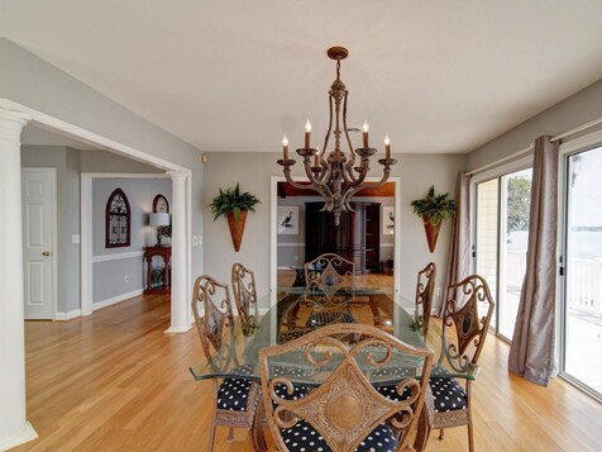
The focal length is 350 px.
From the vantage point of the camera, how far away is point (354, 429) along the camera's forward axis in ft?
3.62

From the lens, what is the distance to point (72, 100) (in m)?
2.79

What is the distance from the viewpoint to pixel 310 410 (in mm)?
1108

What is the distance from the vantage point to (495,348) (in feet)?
12.0

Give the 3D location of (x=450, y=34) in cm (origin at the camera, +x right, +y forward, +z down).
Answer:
(86, 192, -108)

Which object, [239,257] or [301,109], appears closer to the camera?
[301,109]

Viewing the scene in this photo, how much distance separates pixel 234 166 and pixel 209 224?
95cm

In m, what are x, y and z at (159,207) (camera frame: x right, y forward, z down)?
(-2.96, 7.76, -0.39)

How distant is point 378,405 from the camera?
109 centimetres

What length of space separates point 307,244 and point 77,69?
6127mm

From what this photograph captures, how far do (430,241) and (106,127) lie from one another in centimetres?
418

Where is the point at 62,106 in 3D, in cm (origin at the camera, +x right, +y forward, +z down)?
(-169, 269, -85)

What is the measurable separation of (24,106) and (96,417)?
2.09 metres

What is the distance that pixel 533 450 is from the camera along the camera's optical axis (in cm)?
192

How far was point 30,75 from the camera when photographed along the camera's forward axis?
2.43 meters

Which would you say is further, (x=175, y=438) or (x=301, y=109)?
(x=301, y=109)

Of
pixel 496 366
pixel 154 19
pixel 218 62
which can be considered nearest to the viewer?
pixel 154 19

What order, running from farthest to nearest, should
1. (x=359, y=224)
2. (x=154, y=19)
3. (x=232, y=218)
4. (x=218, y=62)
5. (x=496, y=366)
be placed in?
(x=359, y=224), (x=232, y=218), (x=496, y=366), (x=218, y=62), (x=154, y=19)

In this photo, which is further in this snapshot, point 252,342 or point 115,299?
point 115,299

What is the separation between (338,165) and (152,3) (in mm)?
1281

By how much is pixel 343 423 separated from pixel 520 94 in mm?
2889

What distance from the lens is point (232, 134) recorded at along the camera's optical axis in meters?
4.35

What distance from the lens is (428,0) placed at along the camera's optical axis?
1646 mm
